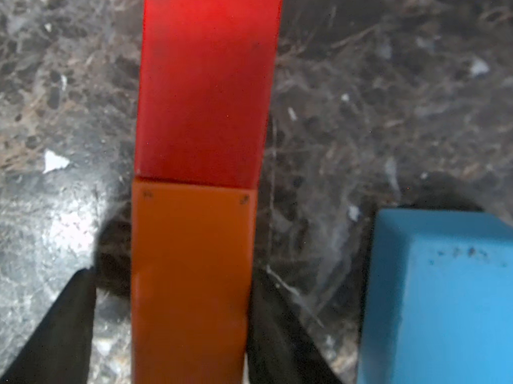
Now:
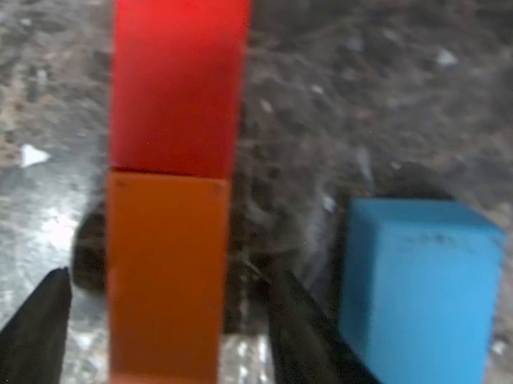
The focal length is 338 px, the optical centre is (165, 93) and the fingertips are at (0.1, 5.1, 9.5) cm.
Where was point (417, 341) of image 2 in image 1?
[445, 354]
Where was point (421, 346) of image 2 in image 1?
[449, 359]
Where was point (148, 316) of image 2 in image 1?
[173, 324]
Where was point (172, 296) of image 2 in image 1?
[197, 304]
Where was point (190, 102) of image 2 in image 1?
[220, 111]
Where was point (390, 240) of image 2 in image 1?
[419, 252]
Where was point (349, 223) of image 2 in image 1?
[375, 233]
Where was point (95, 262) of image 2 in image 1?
[116, 269]
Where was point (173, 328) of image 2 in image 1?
[197, 336]
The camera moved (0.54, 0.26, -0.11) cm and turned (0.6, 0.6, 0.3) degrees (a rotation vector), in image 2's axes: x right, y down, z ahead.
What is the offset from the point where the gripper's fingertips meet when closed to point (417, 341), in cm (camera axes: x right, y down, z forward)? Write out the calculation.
Same point in image 1: (445, 354)
Lens distortion: small
Corrected for the turn = (445, 354) rotated by (-0.6, -0.6, -0.3) degrees = (443, 356)
Parallax in x = 443 - 417 = 26 px
Pixels from centre = 443 - 165 = 278 px
Depth = (focal length · move right - pixels from centre · move ahead) / parallax = (338 · 0.54 - 278 · (-0.11)) / 26 = (182.52 - (-30.58)) / 26 = 213.1 / 26 = 8.2 cm
Right of the camera ≈ 6.2 cm
Down from the camera ≈ 5.7 cm
From the fingertips = (right, down, depth) - fingertips = (6.2, 5.7, 8.2) - (0.1, 5.1, 9.5) = (6.1, 0.6, -1.3) cm
Between the fingers? no
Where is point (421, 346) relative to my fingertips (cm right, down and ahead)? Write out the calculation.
Same point in image 1: (449, 359)
Lens distortion: small
Corrected for the turn = (449, 359) rotated by (-0.6, -0.6, -0.3) degrees = (447, 361)
Parallax in x = 447 - 421 = 26 px
Pixels from centre = 447 - 165 = 282 px
Depth = (focal length · move right - pixels from centre · move ahead) / parallax = (338 · 0.54 - 282 · (-0.11)) / 26 = (182.52 - (-31.02)) / 26 = 213.54 / 26 = 8.2 cm
Right of the camera ≈ 6.3 cm
Down from the camera ≈ 5.8 cm
From the fingertips = (right, down, depth) - fingertips = (6.3, 5.8, 8.2) - (0.1, 5.1, 9.5) = (6.2, 0.7, -1.3) cm
Between the fingers? no
